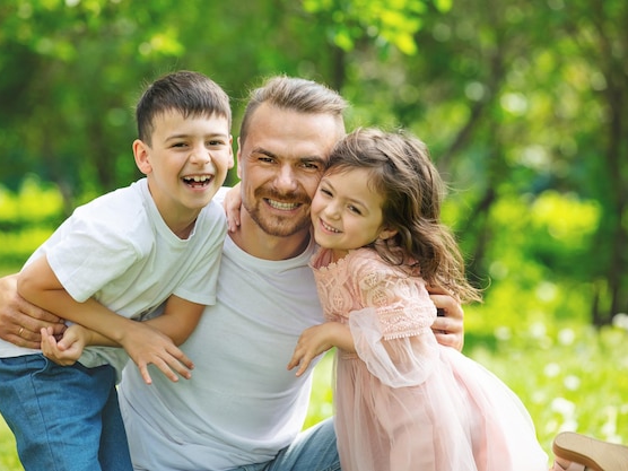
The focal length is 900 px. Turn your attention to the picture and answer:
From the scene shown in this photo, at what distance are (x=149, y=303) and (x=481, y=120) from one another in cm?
793

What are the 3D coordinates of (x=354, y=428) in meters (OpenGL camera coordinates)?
(0.13, -0.64, -2.97)

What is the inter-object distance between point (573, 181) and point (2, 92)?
25.4 feet

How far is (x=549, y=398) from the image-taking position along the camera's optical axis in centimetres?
491

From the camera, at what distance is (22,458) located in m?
2.94

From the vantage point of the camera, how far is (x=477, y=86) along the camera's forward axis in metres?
9.71

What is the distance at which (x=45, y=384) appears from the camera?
9.50 ft

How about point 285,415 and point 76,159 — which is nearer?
point 285,415

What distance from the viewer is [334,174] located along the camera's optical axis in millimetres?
2921

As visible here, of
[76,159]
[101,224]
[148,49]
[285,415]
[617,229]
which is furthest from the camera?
[76,159]

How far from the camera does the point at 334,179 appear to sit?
9.54 feet

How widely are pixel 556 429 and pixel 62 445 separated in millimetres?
2470

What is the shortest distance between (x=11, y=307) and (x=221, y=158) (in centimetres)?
84

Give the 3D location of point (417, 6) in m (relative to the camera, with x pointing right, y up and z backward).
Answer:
(0.58, 1.28, -5.01)

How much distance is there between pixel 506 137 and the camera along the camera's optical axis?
11162mm

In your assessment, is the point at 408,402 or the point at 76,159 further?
the point at 76,159

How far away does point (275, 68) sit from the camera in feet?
26.4

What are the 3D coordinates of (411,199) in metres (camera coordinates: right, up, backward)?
(0.31, 0.12, -2.89)

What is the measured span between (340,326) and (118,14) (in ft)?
14.1

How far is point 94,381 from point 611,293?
276 inches

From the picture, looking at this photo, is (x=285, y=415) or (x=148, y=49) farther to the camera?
(x=148, y=49)

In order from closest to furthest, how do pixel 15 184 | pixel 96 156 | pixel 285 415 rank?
pixel 285 415
pixel 96 156
pixel 15 184

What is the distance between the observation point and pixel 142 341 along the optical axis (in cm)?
288
